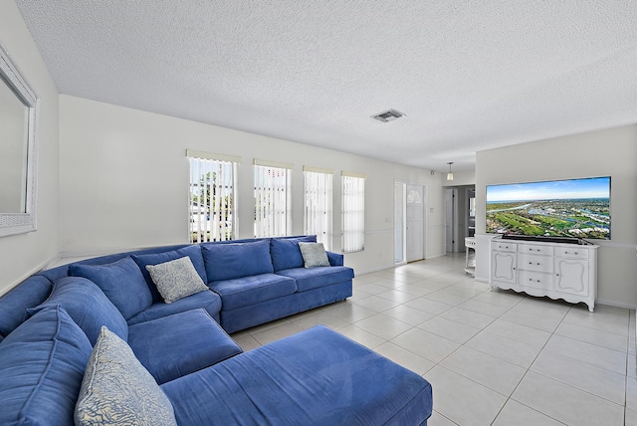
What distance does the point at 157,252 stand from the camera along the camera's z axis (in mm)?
3023

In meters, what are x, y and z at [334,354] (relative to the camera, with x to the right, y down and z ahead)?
(0.10, 0.85, 1.57)

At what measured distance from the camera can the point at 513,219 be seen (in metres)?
4.53

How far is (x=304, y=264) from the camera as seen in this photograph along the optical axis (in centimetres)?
398

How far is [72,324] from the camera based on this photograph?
3.70 feet

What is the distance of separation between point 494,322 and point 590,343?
31.9 inches

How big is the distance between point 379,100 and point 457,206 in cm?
685

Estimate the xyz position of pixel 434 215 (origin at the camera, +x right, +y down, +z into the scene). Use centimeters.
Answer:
(339, 7, 764)

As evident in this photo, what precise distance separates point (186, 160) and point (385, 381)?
11.0ft

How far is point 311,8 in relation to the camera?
1.57 metres

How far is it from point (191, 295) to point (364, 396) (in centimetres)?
210

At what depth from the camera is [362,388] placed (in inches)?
50.3

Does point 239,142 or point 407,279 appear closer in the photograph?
point 239,142

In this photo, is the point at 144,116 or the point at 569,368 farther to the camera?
the point at 144,116

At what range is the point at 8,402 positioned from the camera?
24.2 inches

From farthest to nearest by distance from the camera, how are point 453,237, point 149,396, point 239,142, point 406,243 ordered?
point 453,237 → point 406,243 → point 239,142 → point 149,396

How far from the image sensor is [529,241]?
162 inches

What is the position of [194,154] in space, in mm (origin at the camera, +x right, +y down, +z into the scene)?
(-1639, -770, 3455)

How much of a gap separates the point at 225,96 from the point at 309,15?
4.73 ft

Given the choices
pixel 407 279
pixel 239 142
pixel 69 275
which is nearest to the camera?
pixel 69 275

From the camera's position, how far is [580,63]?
209cm

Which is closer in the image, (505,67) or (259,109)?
(505,67)

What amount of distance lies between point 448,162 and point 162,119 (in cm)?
582
